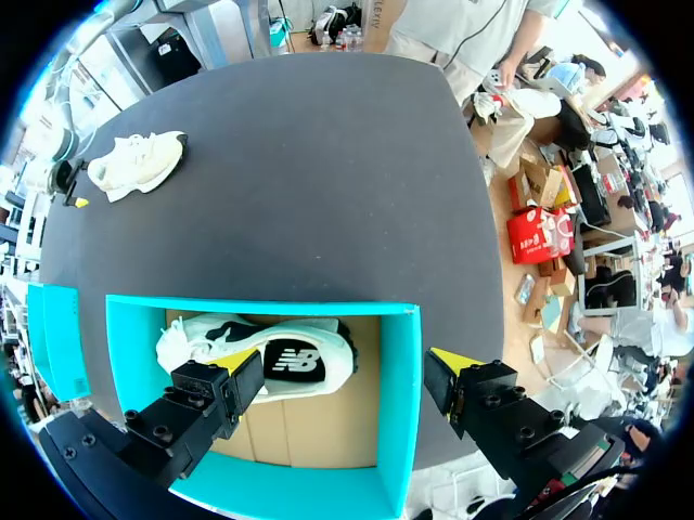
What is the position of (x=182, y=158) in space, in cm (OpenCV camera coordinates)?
(-33.5, -21.9, 34.7)

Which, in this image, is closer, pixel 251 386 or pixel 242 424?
pixel 251 386

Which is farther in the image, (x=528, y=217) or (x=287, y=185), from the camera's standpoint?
(x=528, y=217)

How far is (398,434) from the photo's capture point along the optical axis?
20.6cm

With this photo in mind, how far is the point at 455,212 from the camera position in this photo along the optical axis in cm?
36.2

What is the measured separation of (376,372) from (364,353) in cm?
3.5

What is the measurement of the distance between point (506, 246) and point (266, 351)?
145.3 centimetres

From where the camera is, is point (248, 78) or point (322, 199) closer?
point (322, 199)

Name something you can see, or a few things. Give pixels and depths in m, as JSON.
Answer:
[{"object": "box", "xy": [398, 417], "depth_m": 0.213}]

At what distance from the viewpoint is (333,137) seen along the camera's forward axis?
369 millimetres

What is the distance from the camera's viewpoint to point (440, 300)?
1.103ft

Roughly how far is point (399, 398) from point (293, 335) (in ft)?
0.444

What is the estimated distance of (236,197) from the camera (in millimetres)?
341

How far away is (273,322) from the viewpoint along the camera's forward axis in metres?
0.310

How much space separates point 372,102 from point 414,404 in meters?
0.516

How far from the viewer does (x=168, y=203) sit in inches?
13.07

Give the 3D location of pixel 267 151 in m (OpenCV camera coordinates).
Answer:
(-0.139, -0.204, 0.357)

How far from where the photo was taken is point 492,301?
0.342 m
